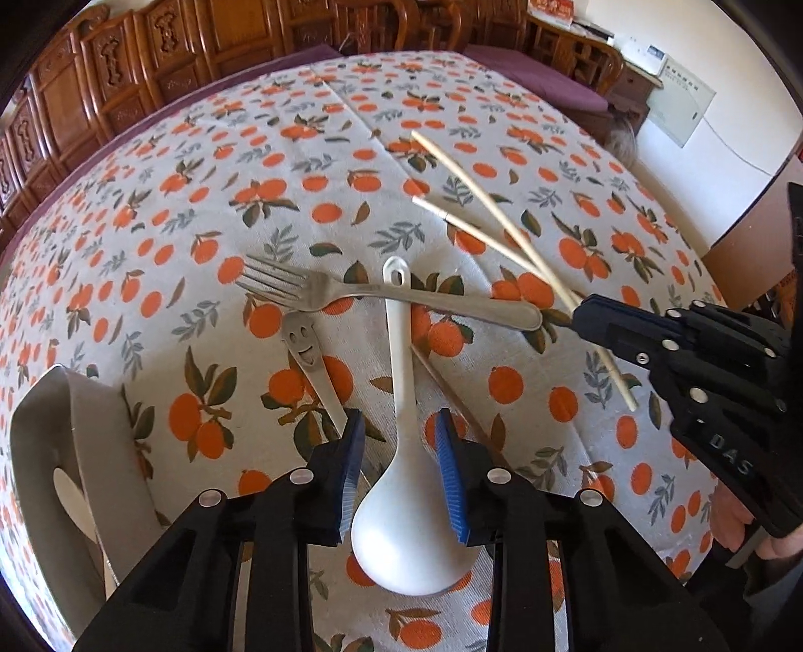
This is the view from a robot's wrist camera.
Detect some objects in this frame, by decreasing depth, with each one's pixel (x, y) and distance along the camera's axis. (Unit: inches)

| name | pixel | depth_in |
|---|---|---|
| wooden chopstick | [461, 224] | 7.6 |
| metal fork | [284, 285] | 6.9 |
| wooden chopstick | [480, 436] | 5.8 |
| white plastic ladle | [403, 537] | 3.8 |

